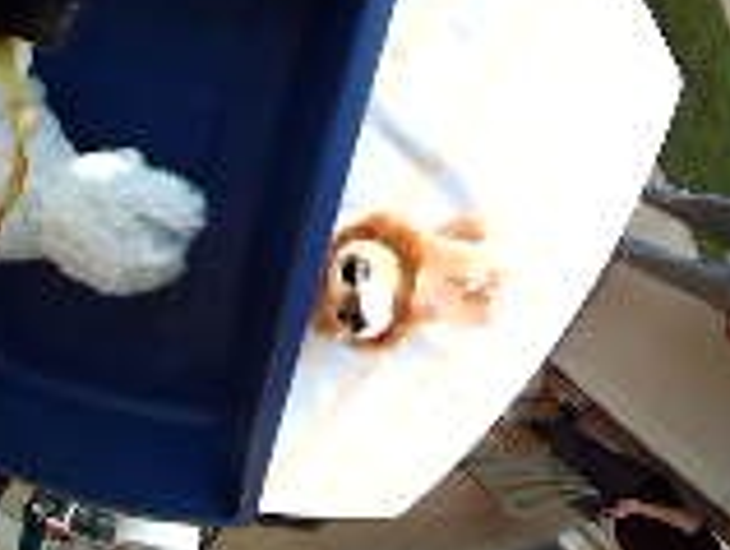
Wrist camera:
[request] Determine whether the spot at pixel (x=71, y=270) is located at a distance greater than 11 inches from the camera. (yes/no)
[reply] no
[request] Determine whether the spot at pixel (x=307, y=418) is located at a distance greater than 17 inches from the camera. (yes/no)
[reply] no
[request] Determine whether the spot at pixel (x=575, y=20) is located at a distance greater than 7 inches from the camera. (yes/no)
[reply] yes
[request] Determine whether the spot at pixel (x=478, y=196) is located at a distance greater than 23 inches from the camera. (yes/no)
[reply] no
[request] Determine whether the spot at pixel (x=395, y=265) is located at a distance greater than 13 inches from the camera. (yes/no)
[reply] no
